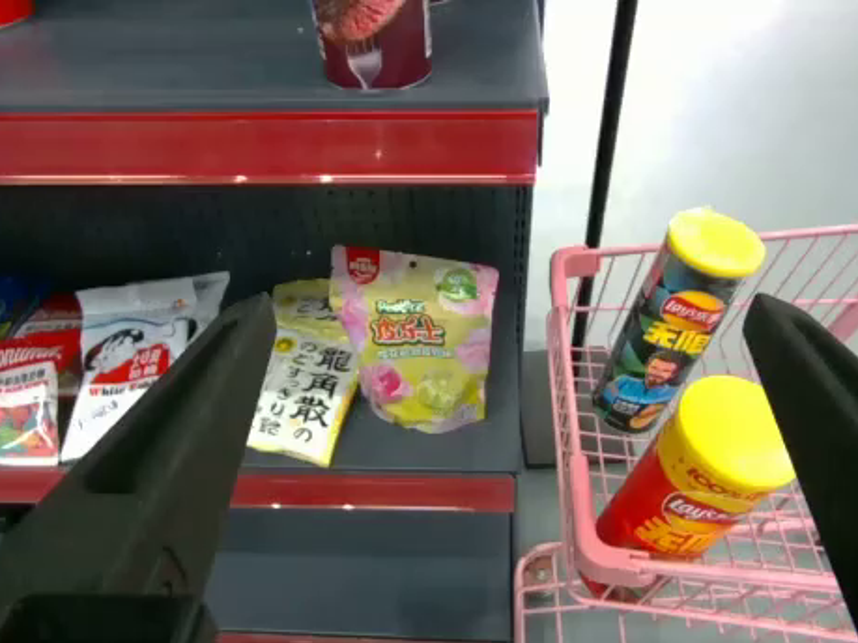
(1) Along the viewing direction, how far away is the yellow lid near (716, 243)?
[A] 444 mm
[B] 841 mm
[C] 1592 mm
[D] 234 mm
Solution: A
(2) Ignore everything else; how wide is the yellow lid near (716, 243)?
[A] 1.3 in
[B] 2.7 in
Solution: B
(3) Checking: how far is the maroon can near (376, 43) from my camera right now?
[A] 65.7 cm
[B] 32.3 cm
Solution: B
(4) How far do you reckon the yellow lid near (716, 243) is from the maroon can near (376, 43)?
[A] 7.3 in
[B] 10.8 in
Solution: B
